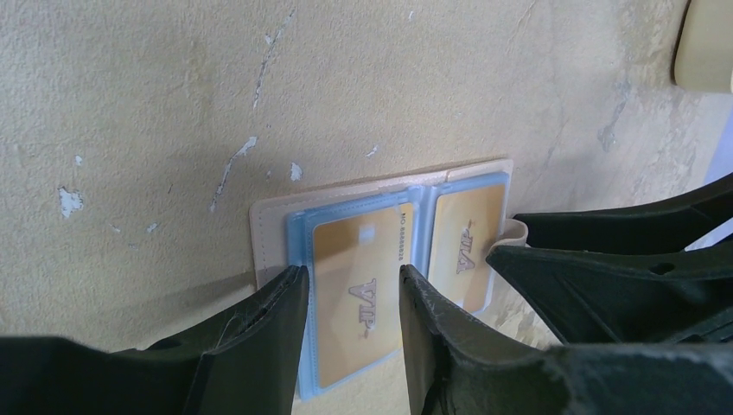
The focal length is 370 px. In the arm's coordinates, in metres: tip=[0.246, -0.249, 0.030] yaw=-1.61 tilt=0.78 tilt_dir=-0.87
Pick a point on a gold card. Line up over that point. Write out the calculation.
Gold card: pixel (362, 244)
Going straight down, the gripper lands at: (332, 259)
Offset right in the image ≈ 0.016 m
Offset up in the image ≈ 0.003 m
Image right, in the arm's axes = (cos(yaw), sin(yaw)) = (cos(-1.61), sin(-1.61)) = (-0.039, -0.999)
Image up, in the arm's axes = (-sin(yaw), cos(yaw)) = (0.999, -0.039)
Move = offset right × image right + offset up × image up = 0.016 × (-0.039, -0.999) + 0.003 × (0.999, -0.039) = (0.002, -0.016) m
Target = tip + move = (0.246, -0.249) + (0.002, -0.016) = (0.248, -0.265) m
Distance to move = √(0.002² + (-0.016)²) = 0.016 m
Lined up before the move (within 0.02 m)? 0.016 < 0.02, so yes
